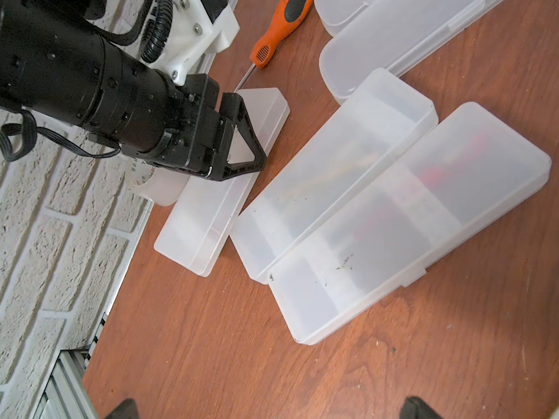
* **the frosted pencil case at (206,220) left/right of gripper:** left
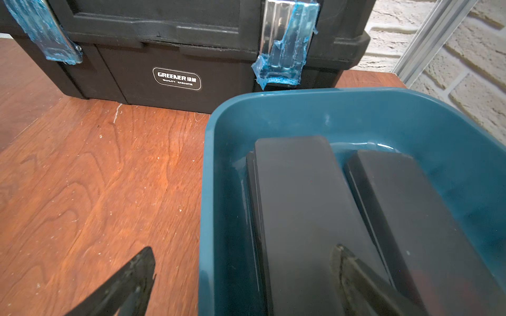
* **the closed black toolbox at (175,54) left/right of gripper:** left
